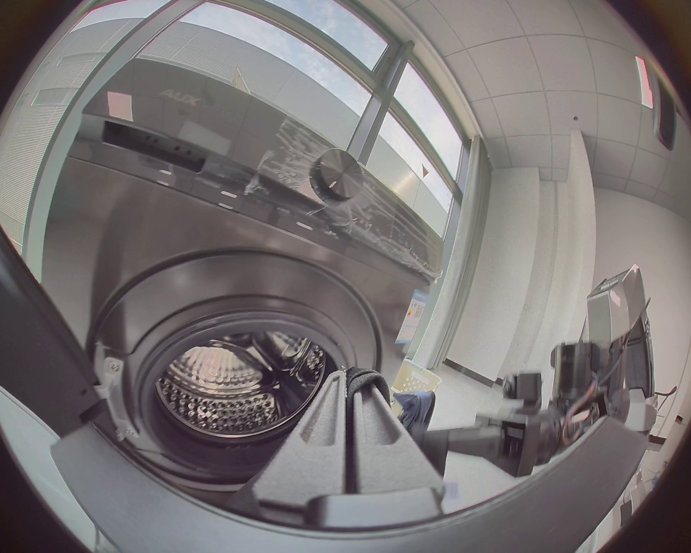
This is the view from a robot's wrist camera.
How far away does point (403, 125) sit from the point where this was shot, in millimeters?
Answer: 1200 millimeters.
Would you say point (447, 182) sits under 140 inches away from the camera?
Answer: yes
